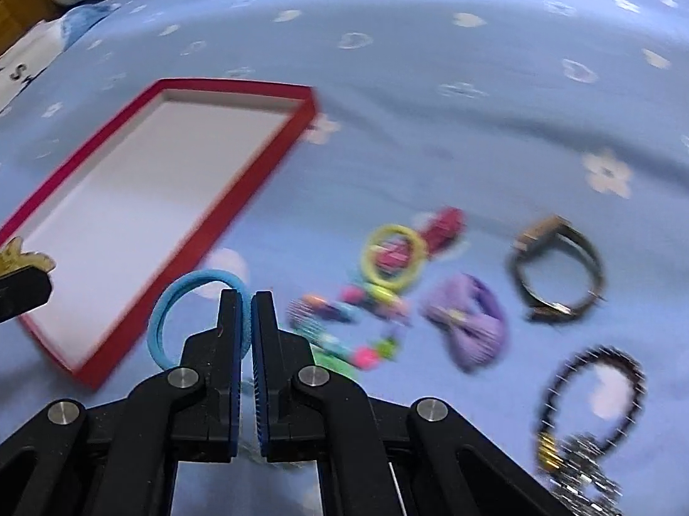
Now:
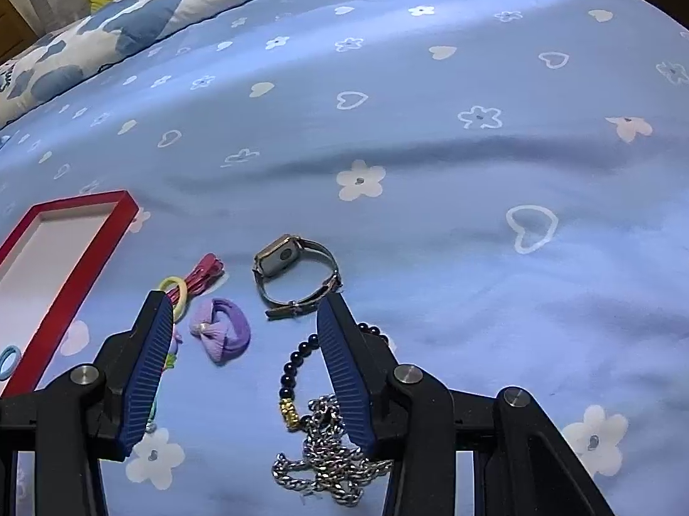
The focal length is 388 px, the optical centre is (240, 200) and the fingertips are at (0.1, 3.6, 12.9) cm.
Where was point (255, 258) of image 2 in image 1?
[525, 235]
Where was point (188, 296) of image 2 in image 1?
[425, 259]
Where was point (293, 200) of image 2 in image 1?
[536, 168]
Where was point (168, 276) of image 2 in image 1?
[390, 223]
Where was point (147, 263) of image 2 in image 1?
[343, 192]
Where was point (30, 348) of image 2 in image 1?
[160, 280]
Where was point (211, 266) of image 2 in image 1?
[455, 226]
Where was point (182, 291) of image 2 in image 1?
[419, 251]
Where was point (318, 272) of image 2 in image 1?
[575, 271]
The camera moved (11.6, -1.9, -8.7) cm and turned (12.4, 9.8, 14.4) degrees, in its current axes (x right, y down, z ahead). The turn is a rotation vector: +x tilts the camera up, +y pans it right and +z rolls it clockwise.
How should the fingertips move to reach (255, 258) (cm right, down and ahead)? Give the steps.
In image 1: (525, 235)
Lens distortion: too large to triangulate
Depth by eye ~ 27.6 cm
Right of the camera = (x - centre x) * depth / focal length = (255 - 240) * 27.6 / 388 = 1.1 cm
Down from the camera = (y - centre y) * depth / focal length = (258 - 200) * 27.6 / 388 = 4.1 cm
Offset = (right, down, depth) - fingertips = (1.1, 4.1, 27.6) - (0.1, 3.6, 12.9) = (1.0, 0.5, 14.7) cm
Between the fingers? no
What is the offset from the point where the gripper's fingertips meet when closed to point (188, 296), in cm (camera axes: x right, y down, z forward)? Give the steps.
In image 1: (425, 259)
Lens distortion: significant, but it mostly cancels in the depth
Corrected for the turn = (425, 259) rotated by (-12.4, -9.8, -14.4) degrees = (374, 301)
Shift in x = 374 - 188 = 186 px
Pixels from centre = 374 - 240 = 134 px
Depth = (focal length * move right - pixels from centre * move ahead) / shift = (388 * 11.6 - 134 * (-8.7)) / 186 = (4500.8 - (-1165.8)) / 186 = 5666.6 / 186 = 30.5 cm
Right of the camera ~ -4.2 cm
Down from the camera ~ 7.7 cm
Offset = (right, down, depth) - fingertips = (-4.2, 7.7, 30.5) - (0.1, 3.6, 12.9) = (-4.3, 4.1, 17.6) cm
Between the fingers? no
